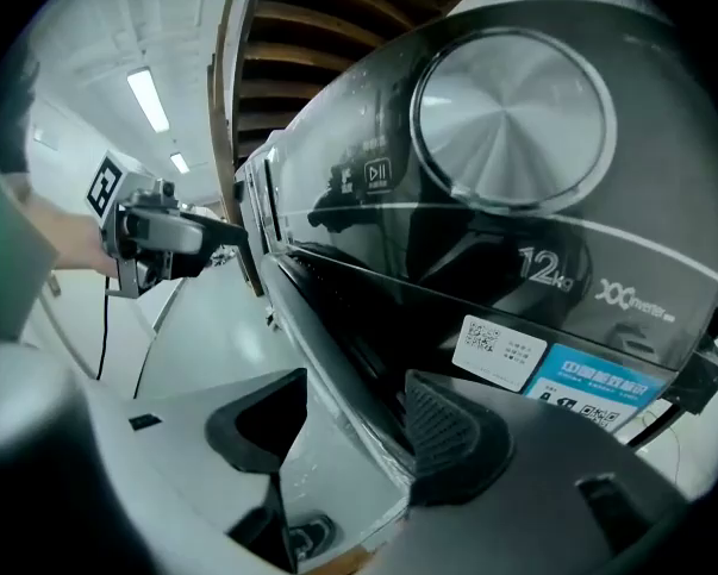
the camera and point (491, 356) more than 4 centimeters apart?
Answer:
Yes
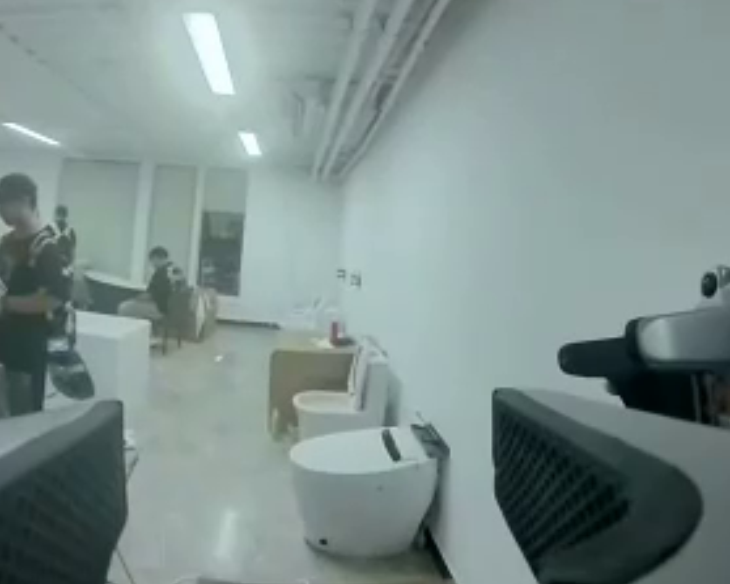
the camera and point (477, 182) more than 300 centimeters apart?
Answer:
No
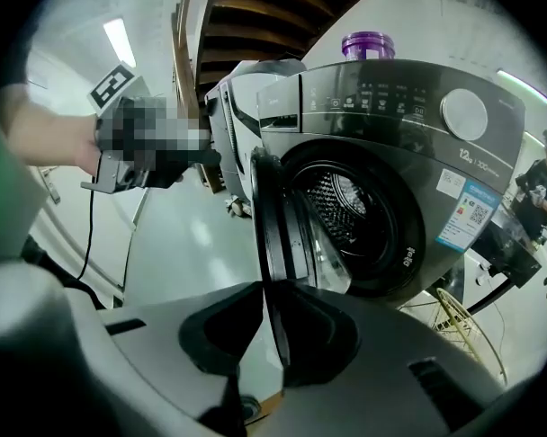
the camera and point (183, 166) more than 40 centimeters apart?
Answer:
No
